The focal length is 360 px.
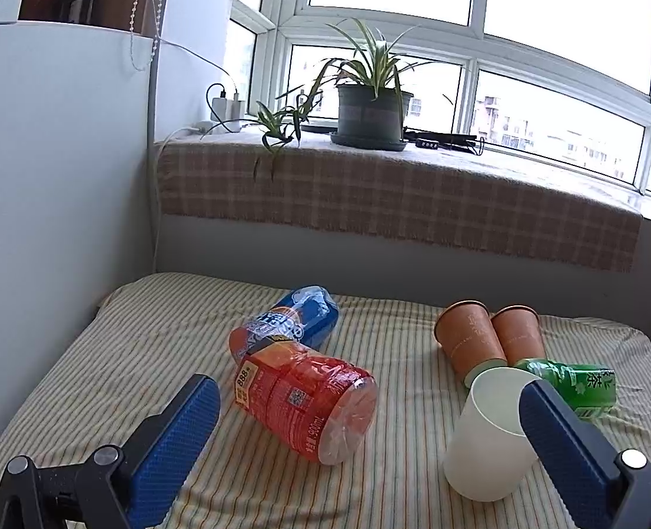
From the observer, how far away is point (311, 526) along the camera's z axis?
0.21m

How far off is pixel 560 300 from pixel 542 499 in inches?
18.62

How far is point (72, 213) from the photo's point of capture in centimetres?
41.9

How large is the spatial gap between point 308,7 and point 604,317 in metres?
1.30

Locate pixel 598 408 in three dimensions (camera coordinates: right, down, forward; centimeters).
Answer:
(27.7, 14.8, 27.1)

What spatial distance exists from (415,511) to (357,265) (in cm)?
43.2

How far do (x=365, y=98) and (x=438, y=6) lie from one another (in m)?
0.82

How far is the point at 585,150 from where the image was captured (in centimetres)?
114.6

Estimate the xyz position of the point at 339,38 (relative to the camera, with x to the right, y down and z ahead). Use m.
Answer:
(0.029, -0.784, 1.084)

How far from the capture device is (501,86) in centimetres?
111.6

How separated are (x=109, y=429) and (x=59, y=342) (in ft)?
0.76

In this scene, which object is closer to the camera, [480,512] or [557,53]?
[480,512]

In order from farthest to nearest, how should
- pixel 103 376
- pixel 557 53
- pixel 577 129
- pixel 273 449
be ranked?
pixel 577 129
pixel 557 53
pixel 103 376
pixel 273 449

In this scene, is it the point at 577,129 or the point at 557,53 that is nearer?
the point at 557,53

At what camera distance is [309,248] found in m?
0.61

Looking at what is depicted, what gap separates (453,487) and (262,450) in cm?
16.0

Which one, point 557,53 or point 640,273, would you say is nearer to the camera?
point 640,273

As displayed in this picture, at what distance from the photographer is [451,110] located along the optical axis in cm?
119.3

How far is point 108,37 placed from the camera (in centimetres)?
39.0

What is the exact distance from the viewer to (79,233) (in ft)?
1.44

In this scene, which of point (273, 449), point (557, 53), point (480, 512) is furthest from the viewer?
point (557, 53)

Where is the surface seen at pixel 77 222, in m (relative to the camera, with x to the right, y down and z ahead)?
(-0.360, -0.063, 0.432)

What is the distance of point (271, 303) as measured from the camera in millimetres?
490
